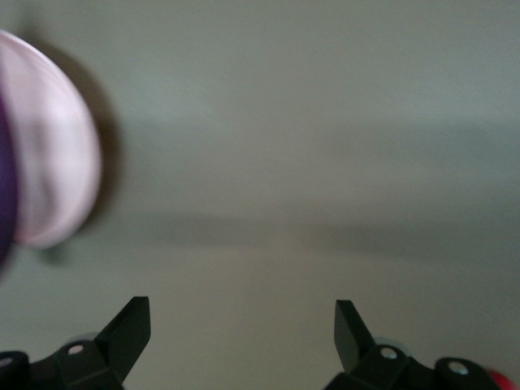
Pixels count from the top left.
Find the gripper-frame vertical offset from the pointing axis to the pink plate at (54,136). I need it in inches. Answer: 4.3 in up
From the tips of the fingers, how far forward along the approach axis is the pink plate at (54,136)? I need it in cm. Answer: About 14.0 cm
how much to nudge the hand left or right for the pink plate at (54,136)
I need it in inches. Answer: 7.3 in left
